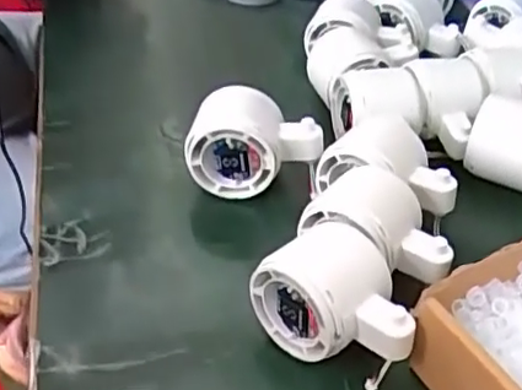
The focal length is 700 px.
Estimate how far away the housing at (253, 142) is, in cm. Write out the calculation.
Edges: (184, 143), (323, 143)
Physical span ≈ 9.1 cm
Apparent span = 323 − 184 = 139 px
Depth = focal length × physical span / apparent span = 700 × 9.1 / 139 = 45.8 cm
